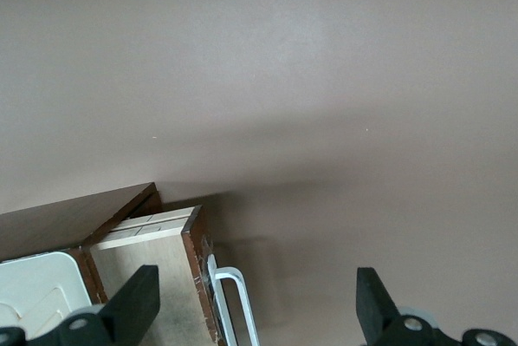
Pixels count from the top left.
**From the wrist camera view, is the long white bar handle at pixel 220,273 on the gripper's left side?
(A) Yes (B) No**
(A) Yes

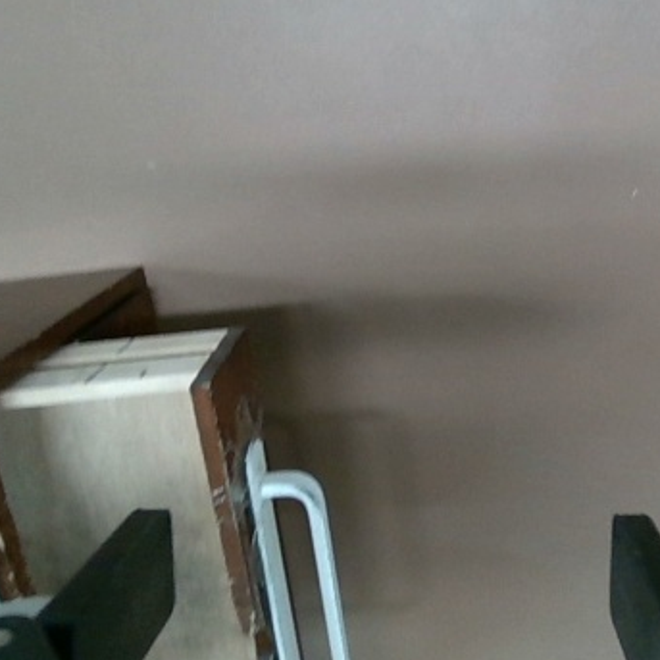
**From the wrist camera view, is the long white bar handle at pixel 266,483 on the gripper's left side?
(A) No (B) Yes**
(B) Yes

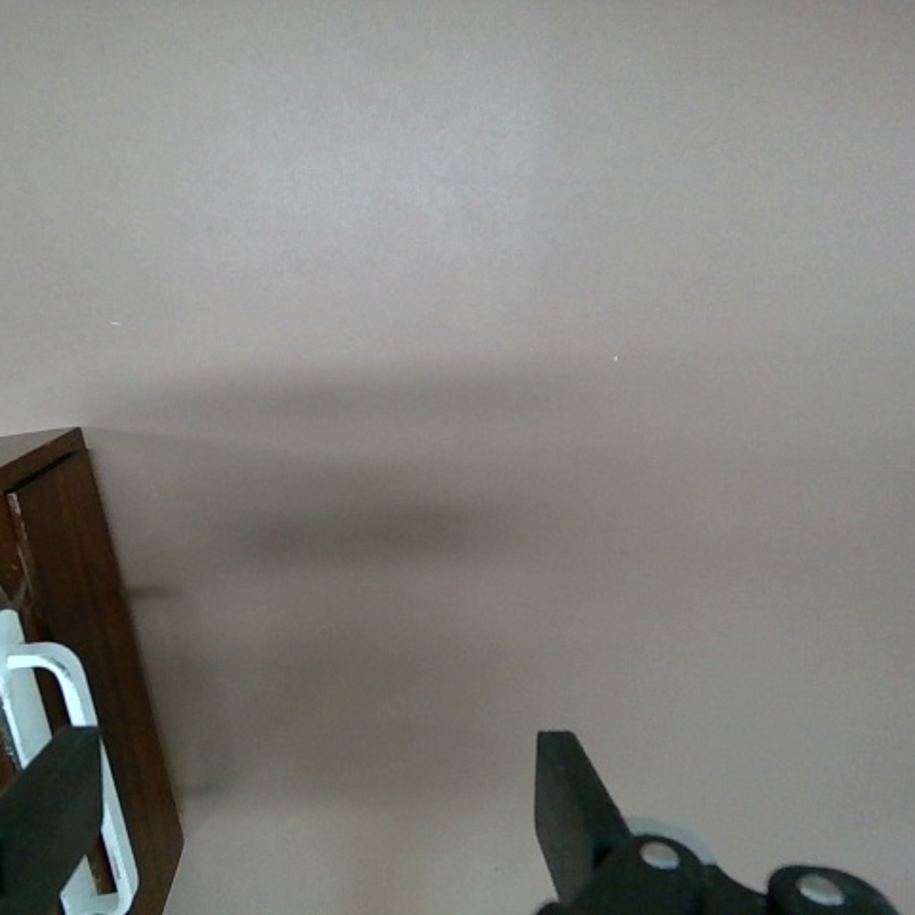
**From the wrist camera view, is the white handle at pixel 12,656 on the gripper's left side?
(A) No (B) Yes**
(B) Yes

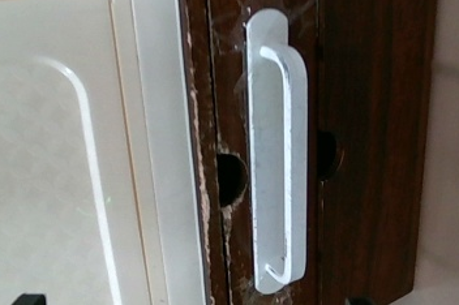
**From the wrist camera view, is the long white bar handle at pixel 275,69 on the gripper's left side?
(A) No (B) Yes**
(A) No

